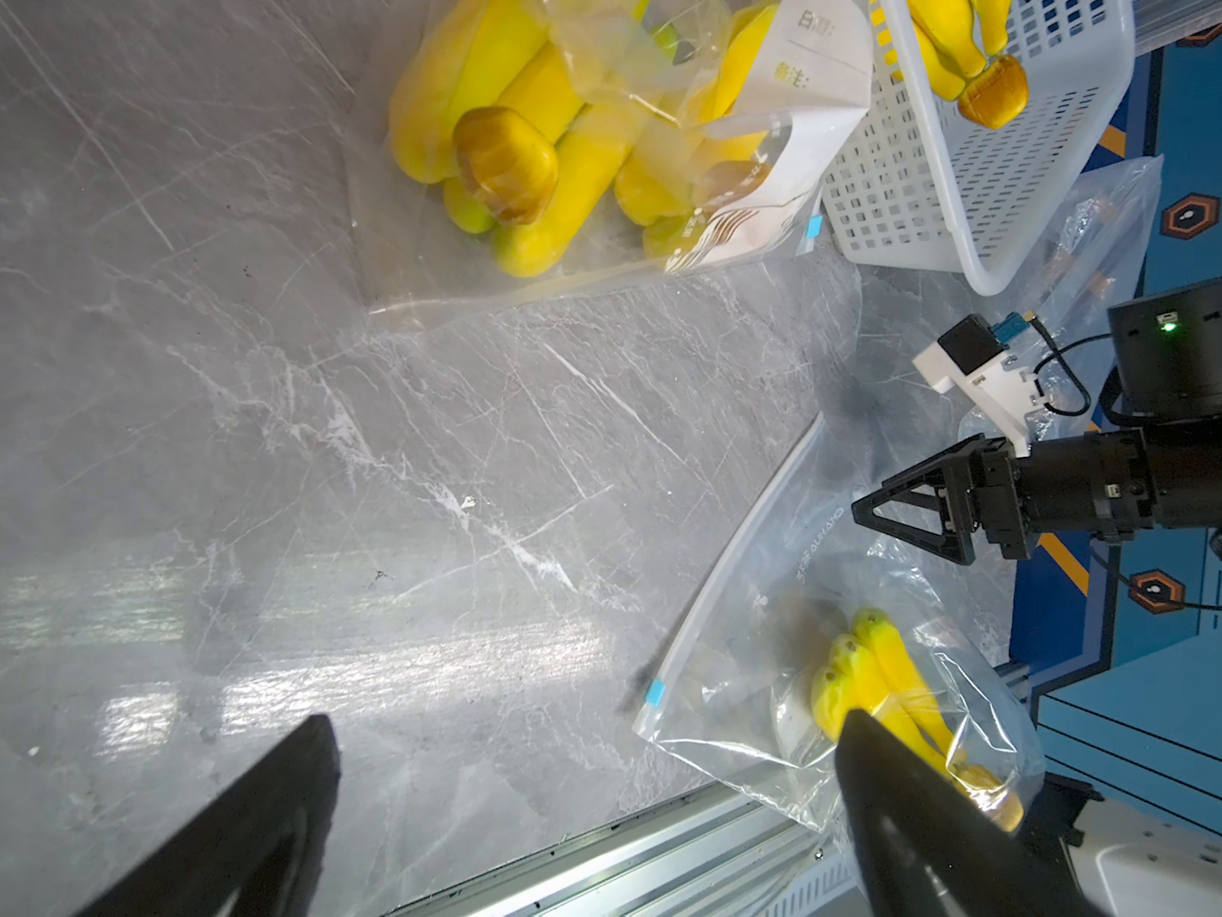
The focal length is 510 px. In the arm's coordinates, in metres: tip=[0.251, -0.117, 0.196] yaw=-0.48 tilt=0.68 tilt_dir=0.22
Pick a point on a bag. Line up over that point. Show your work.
Bag: at (640, 160)
Where the gripper would land: (394, 542)
Offset right in the image: about 0.081 m
Offset up in the image: about 0.155 m
Image right, in the arm's axes = (cos(yaw), sin(yaw)) = (cos(-0.48), sin(-0.48)) = (0.887, -0.462)
Image up, in the arm's axes = (-sin(yaw), cos(yaw)) = (0.462, 0.887)
Move = offset right * image right + offset up * image up = 0.081 * (0.887, -0.462) + 0.155 * (0.462, 0.887) = (0.143, 0.100) m
New position = tip + move = (0.251, -0.117) + (0.143, 0.100) = (0.394, -0.017) m
Distance to move = sqrt(0.143^2 + 0.100^2) = 0.174 m
Lined up before moving (within 0.02 m)? 0.174 >= 0.02, so no
